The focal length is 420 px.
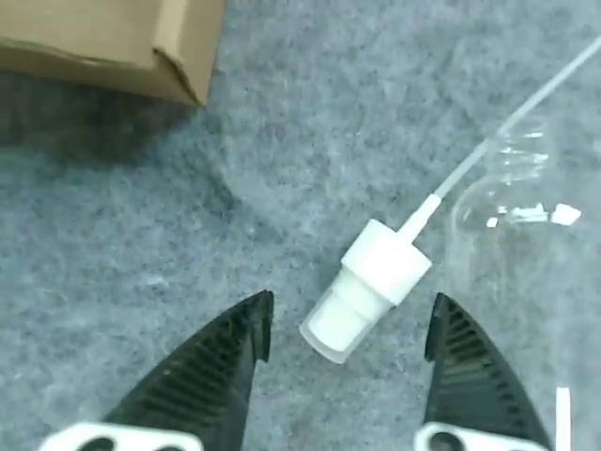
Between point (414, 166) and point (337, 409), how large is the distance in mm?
81

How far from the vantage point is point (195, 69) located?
0.116 meters

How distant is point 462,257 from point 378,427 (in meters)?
0.060

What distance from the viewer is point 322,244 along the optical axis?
134 millimetres

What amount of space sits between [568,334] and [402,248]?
0.067 m

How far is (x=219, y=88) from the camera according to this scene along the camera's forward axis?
135 mm

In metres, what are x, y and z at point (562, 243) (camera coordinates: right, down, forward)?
(0.081, 0.006, 0.137)

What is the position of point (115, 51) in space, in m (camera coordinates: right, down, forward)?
(-0.046, -0.041, 0.099)

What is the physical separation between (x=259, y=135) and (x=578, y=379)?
12.9 cm

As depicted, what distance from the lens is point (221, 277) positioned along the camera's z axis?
0.133 m

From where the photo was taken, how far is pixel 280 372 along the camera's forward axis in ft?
0.437

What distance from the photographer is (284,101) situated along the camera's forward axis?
13.5cm

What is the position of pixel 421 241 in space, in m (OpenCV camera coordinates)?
(0.035, 0.005, 0.135)

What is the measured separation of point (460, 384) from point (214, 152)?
0.312 ft

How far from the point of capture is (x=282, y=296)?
0.438ft

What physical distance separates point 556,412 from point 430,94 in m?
0.110

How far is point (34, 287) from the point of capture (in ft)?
0.427

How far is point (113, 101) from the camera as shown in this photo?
0.134m
